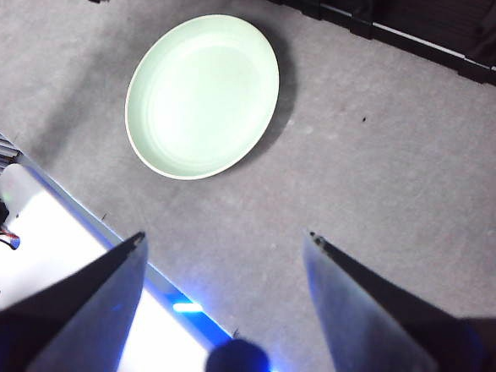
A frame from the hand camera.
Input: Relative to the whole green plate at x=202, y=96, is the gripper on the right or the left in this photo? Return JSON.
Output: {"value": "right"}
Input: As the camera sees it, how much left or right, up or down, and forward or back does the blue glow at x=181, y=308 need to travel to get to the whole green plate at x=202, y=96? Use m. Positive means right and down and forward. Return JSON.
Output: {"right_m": 0.019, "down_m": -0.239, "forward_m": 0.049}
